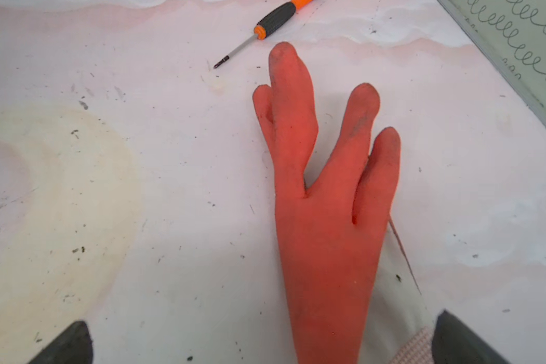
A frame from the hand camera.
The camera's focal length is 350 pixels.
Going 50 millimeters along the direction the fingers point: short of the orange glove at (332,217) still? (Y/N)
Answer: Y
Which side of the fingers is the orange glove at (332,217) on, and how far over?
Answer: right: 3.4 centimeters
